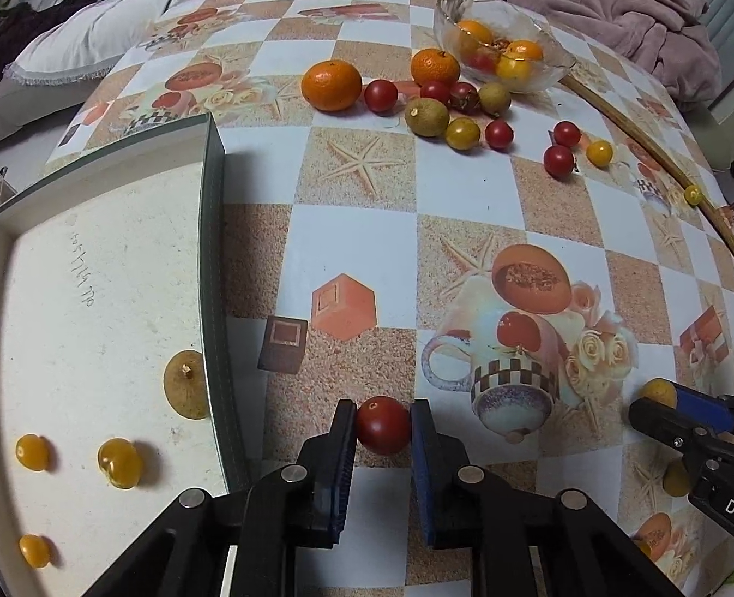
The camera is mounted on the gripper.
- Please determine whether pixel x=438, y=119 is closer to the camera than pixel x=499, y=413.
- No.
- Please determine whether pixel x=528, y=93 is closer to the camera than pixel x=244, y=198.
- No.
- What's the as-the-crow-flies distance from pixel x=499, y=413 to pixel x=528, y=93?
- 26.6 cm.
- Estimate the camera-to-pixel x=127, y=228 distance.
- 15.7 cm.
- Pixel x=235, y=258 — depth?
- 16.1 cm.
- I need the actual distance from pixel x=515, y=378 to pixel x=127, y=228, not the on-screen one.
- 22.7 cm.
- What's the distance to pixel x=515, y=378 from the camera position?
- 15.0 cm.
